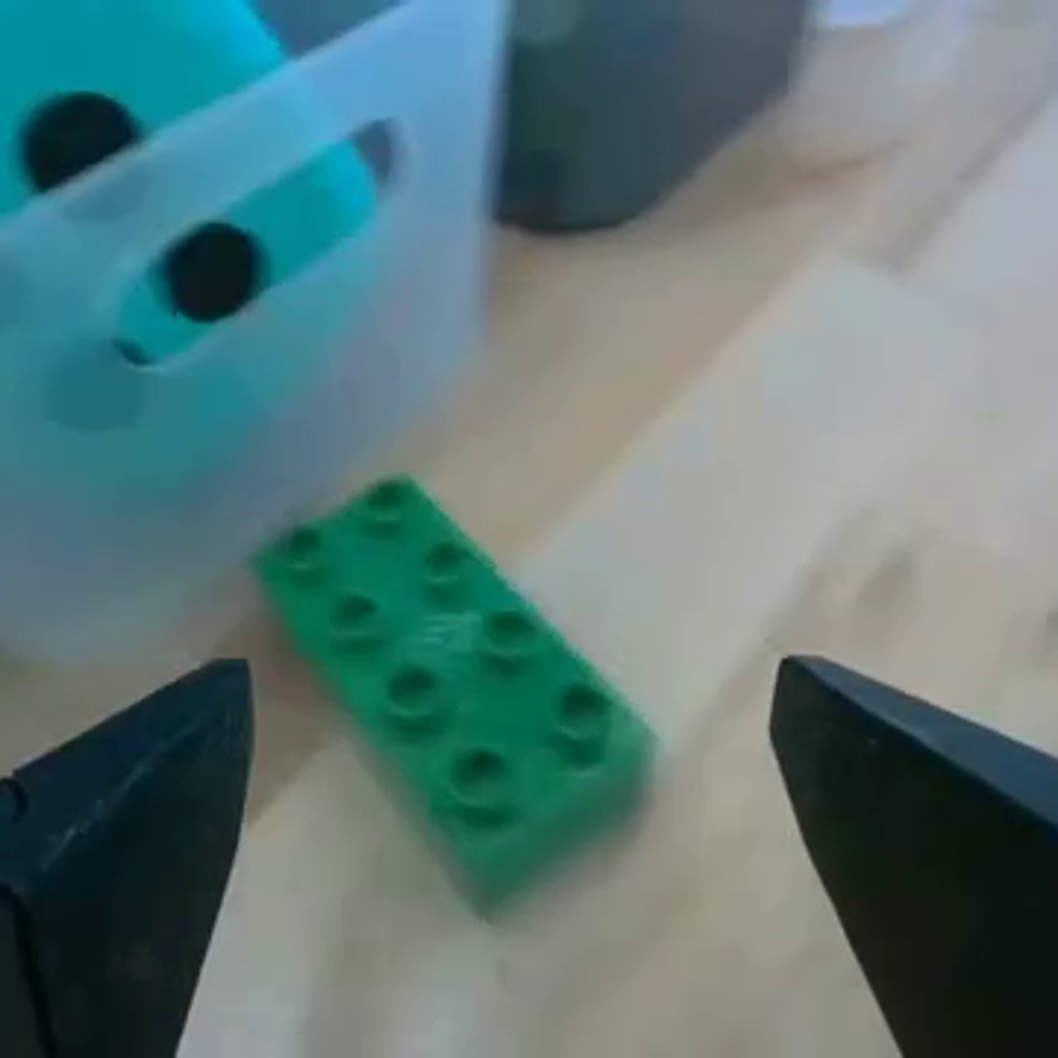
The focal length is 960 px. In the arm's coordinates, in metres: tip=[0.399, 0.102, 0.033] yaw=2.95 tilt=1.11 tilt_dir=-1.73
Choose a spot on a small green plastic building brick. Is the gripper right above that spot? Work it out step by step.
Small green plastic building brick: at (456, 686)
Where the gripper would land: (530, 781)
Gap right in the image ≈ -0.009 m
Gap up in the image ≈ 0.015 m
Image right, in the arm's axes = (cos(yaw), sin(yaw)) = (cos(2.95), sin(2.95)) = (-0.982, 0.190)
Image up, in the arm's axes = (-sin(yaw), cos(yaw)) = (-0.190, -0.982)
Move = gap right · image right + gap up · image up = -0.009 · (-0.982, 0.190) + 0.015 · (-0.190, -0.982) = (0.006, -0.016) m
Target = tip + move = (0.399, 0.102) + (0.006, -0.016) = (0.405, 0.086) m
Distance to move = √(0.006² + (-0.016)²) = 0.017 m
Lined up (within 0.02 m)? 0.017 < 0.02, so yes
